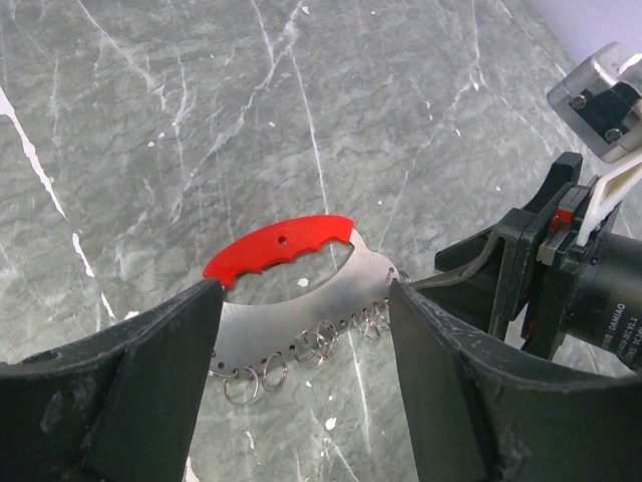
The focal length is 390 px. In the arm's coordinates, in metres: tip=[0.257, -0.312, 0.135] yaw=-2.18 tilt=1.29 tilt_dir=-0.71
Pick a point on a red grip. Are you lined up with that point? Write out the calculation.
Red grip: at (277, 243)
Where the gripper would land if lowered vertically: (261, 341)
Offset right in the image ≈ 0.006 m
Offset up in the image ≈ 0.069 m
Image right, in the arm's axes = (cos(yaw), sin(yaw)) = (cos(-2.18), sin(-2.18)) = (-0.572, -0.820)
Image up, in the arm's axes = (-sin(yaw), cos(yaw)) = (0.820, -0.572)
Move = offset right × image right + offset up × image up = 0.006 × (-0.572, -0.820) + 0.069 × (0.820, -0.572) = (0.053, -0.044) m
Target = tip + move = (0.257, -0.312) + (0.053, -0.044) = (0.310, -0.356) m
Distance to move = √(0.053² + (-0.044)²) = 0.069 m
Lined up (within 0.02 m)? 0.069 ≥ 0.02, so no
